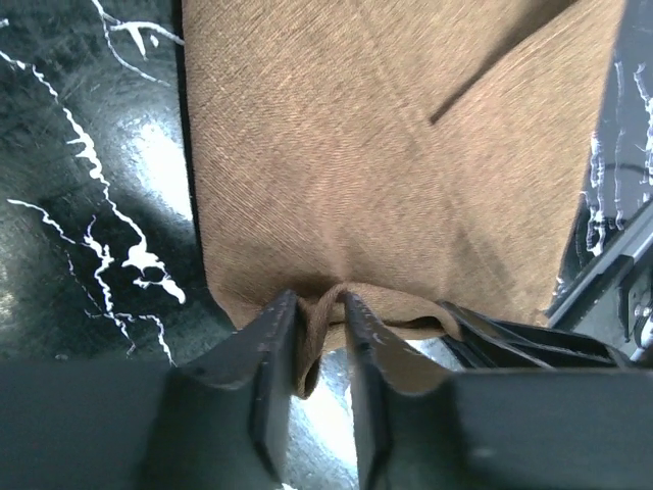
Relative to the camera, the point at column 570, row 46 sits at a depth of 19.7 cm.
The camera's distance to the napkin at pixel column 388, row 153 comes out to 17.2 cm.
The direct distance between the point at column 570, row 46 and the napkin at pixel column 388, row 153 works out to 11.6 cm.
Ranking the point at column 399, row 121 and the point at column 130, row 164 by depth, the farther comes out as the point at column 399, row 121.
Along the camera's viewing axis, the point at column 72, row 197 is 11.8 cm out.
The camera is separated from the point at column 455, row 135 by 19.0 cm.
From the camera's viewpoint, the closer of the point at column 397, row 467 and the point at column 20, row 34 is the point at column 397, row 467.
